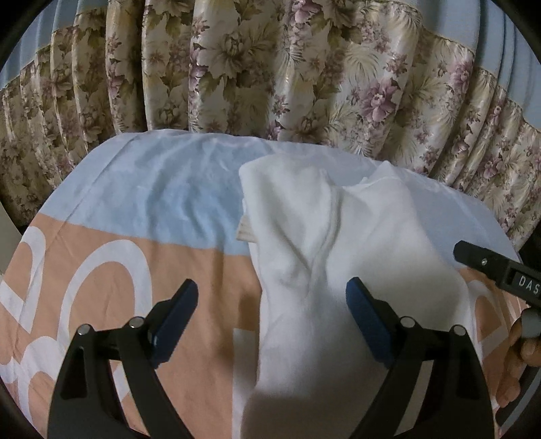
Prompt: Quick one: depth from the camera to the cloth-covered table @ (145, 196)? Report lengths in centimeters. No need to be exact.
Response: ~21cm

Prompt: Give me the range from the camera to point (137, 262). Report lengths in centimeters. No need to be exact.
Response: ~15cm

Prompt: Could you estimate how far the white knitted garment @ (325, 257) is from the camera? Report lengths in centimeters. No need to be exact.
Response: ~14cm

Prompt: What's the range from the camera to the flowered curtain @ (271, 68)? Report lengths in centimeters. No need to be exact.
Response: ~44cm

